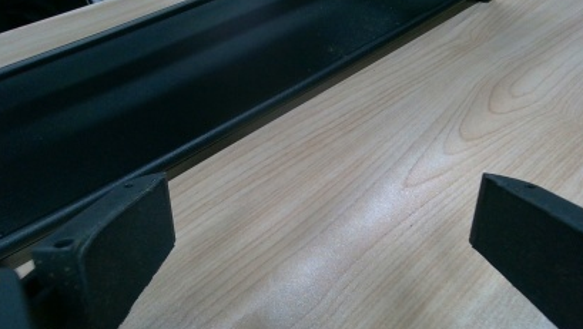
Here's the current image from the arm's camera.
Question: How far away from the viewer does the point at (x=392, y=90) sit in mm? Number only.
Answer: 268

Question: Give the 3D distance separating the point at (x=257, y=217) and the point at (x=428, y=248). Measure in mm. Number only.
Answer: 102

Question: please estimate depth for the point at (x=257, y=217)
Measure in mm. Number only.
Answer: 195

